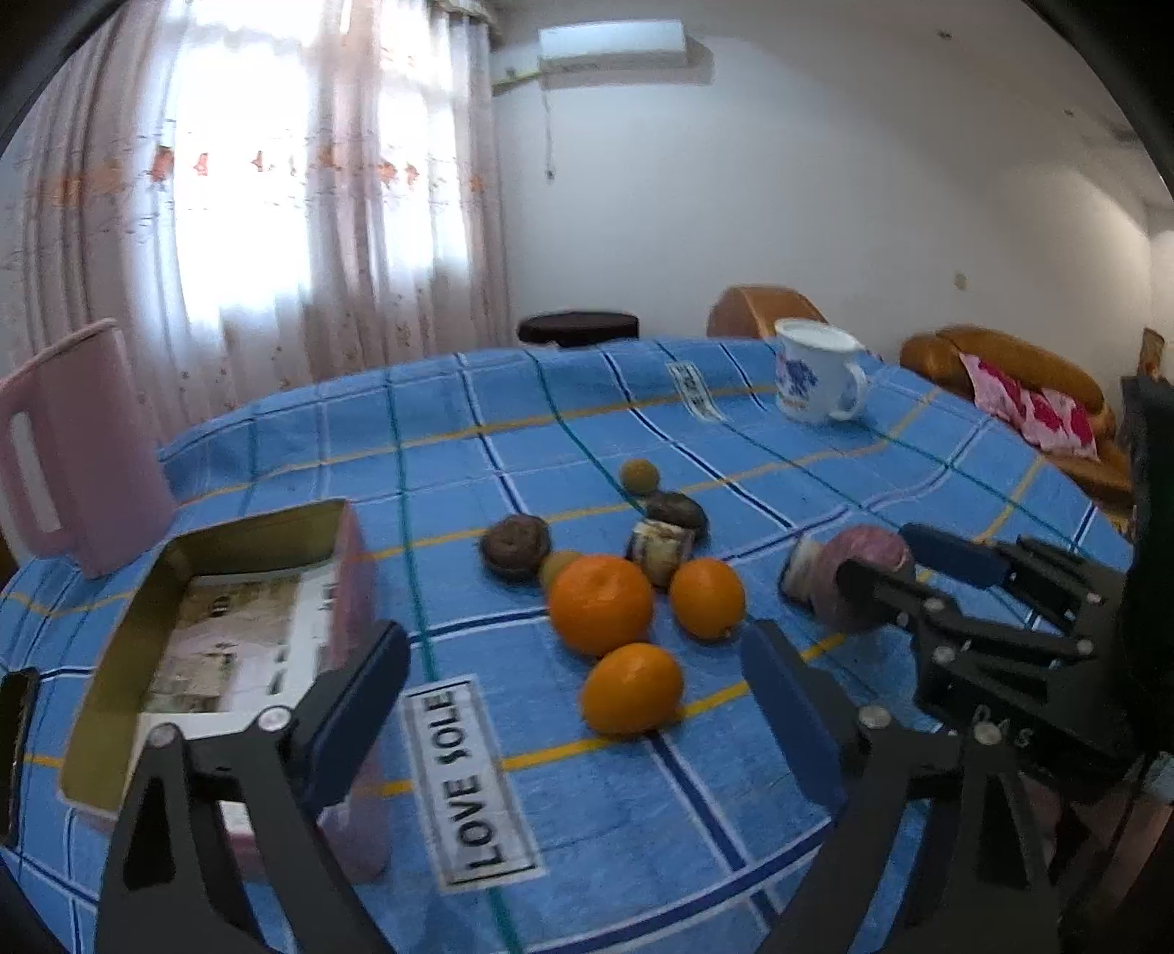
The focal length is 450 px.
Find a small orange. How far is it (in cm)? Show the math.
Location: (601, 601)
Edge pixels: (549, 605), (653, 605)
Apparent size = 653 - 549 = 104 px
Real size ≈ 4.5 cm
Distance from the camera = focal length · real size / apparent size = 450 · 4.5 / 104 = 19.5 cm
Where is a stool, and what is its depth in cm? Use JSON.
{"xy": [569, 329], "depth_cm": 198.7}
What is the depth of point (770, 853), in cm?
10.8
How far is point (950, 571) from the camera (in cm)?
14.4
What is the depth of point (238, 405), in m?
0.936
